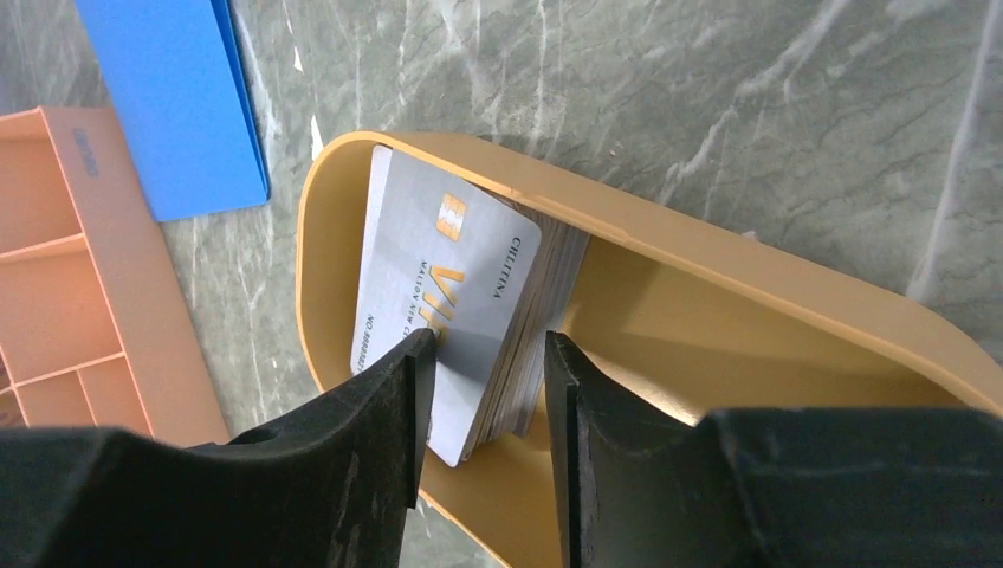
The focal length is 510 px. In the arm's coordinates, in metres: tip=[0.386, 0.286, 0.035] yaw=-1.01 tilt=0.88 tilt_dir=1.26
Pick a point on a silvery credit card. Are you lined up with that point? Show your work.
Silvery credit card: at (454, 243)
Spot straight below the gripper: (491, 346)
Offset right in the picture: about -0.004 m
Offset up in the picture: about 0.031 m
Picture right, in the arm's axes = (cos(yaw), sin(yaw)) = (cos(-1.01), sin(-1.01)) = (0.532, -0.847)
Picture up, in the arm's axes = (-sin(yaw), cos(yaw)) = (0.847, 0.532)
Move = offset right * picture right + offset up * picture up = -0.004 * (0.532, -0.847) + 0.031 * (0.847, 0.532) = (0.024, 0.020) m
Goal = tip + move = (0.386, 0.286) + (0.024, 0.020) = (0.410, 0.306) m
Length of the move = sqrt(0.024^2 + 0.020^2) = 0.031 m
Lined up (within 0.02 m)? 0.031 >= 0.02, so no
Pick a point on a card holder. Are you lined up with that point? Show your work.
Card holder: at (722, 324)
Spot straight below the gripper: (491, 346)
Offset right in the picture: about 0.057 m
Offset up in the picture: about 0.012 m
Picture right, in the arm's axes = (cos(yaw), sin(yaw)) = (cos(-1.01), sin(-1.01)) = (0.532, -0.847)
Picture up, in the arm's axes = (-sin(yaw), cos(yaw)) = (0.847, 0.532)
Move = offset right * picture right + offset up * picture up = 0.057 * (0.532, -0.847) + 0.012 * (0.847, 0.532) = (0.040, -0.042) m
Goal = tip + move = (0.386, 0.286) + (0.040, -0.042) = (0.426, 0.244) m
Length of the move = sqrt(0.040^2 + (-0.042)^2) = 0.058 m
Lined up (within 0.02 m)? 0.058 >= 0.02, so no
